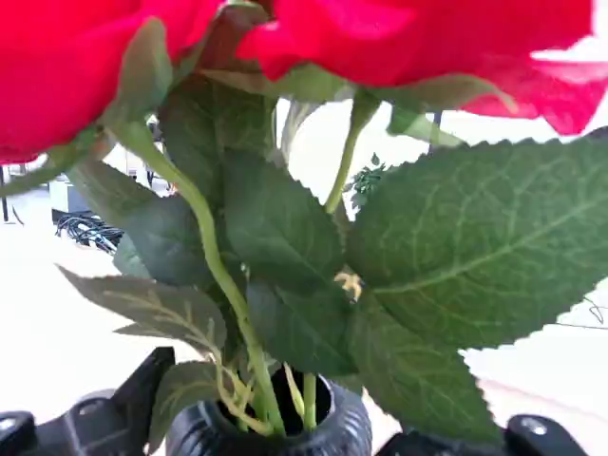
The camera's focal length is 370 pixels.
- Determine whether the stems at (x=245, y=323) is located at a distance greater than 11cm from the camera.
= yes
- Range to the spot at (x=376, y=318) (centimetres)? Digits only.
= 9
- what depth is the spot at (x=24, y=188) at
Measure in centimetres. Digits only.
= 9
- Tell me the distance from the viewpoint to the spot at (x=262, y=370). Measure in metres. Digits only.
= 0.14
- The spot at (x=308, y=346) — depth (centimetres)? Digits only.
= 11
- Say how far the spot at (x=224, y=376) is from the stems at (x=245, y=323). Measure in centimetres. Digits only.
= 4
